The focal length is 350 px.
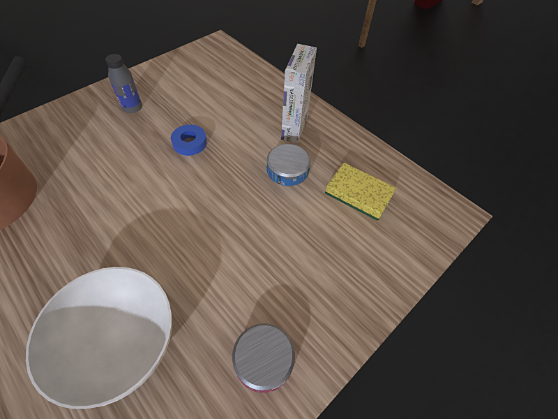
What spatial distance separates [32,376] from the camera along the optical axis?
1.360 feet

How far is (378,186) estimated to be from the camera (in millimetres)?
649

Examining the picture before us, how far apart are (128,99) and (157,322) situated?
48.7cm

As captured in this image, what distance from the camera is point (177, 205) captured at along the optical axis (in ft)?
2.087

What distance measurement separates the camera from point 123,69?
697 mm

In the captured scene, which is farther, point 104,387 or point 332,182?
point 332,182

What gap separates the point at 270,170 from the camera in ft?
2.152

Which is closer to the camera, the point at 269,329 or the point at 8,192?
the point at 269,329

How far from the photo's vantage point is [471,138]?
196.7 cm

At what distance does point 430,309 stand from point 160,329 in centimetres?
121.7

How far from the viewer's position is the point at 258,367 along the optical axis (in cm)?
45.6

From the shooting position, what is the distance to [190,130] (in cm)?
71.9

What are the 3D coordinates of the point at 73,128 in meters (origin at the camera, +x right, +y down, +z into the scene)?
(-0.436, -0.171, 0.736)

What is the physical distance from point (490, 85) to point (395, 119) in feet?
2.539

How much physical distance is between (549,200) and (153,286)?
198.1 centimetres

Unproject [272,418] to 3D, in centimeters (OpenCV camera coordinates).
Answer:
(-0.9, 27.4, 45.4)

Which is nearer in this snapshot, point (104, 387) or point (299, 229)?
point (104, 387)
